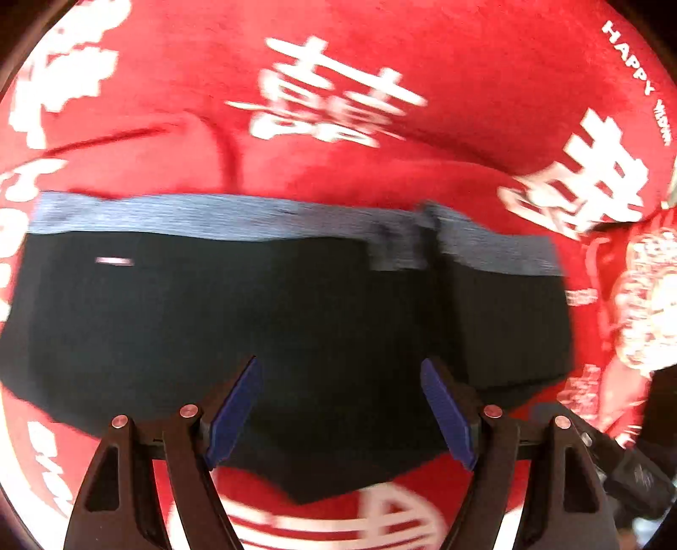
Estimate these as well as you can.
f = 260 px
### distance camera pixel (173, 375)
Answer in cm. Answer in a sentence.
Looking through the camera, pixel (173, 375) is about 13.9 centimetres away.

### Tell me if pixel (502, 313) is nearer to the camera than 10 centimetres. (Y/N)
N.

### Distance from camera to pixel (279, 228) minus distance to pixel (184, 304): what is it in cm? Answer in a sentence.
The extra depth of pixel (279, 228) over pixel (184, 304) is 2.8 centimetres.

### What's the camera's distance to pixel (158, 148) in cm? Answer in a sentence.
Measured from the camera, pixel (158, 148) is 19.1 centimetres away.

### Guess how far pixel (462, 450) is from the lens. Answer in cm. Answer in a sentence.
The camera is separated from pixel (462, 450) by 6.4 centimetres.

